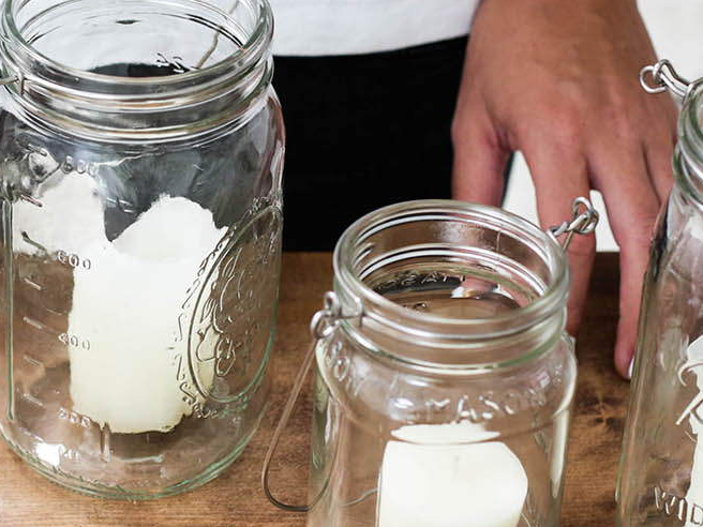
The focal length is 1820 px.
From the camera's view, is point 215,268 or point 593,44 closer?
point 215,268

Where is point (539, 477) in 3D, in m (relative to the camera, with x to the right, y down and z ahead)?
(0.08, 0.09, 0.78)

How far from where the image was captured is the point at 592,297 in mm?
1002

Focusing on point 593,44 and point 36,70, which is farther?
point 593,44

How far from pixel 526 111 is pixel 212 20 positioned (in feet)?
0.65

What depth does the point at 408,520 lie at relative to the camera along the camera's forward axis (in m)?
0.75

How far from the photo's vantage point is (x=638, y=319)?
90 centimetres

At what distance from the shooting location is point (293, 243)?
1185mm

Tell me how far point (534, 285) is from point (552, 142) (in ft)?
0.67

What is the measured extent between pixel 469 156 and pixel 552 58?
7 centimetres

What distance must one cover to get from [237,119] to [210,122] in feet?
0.06

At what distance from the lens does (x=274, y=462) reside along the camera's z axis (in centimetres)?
88

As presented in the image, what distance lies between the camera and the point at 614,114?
0.97 m

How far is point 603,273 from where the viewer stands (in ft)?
3.35

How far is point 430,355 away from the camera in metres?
0.73

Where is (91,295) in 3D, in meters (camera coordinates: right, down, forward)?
(-0.12, 0.01, 0.81)

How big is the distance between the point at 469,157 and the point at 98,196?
26 centimetres

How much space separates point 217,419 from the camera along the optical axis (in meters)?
0.88

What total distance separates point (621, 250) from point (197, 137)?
0.81ft

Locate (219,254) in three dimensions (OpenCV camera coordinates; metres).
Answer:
(-0.06, 0.00, 0.81)
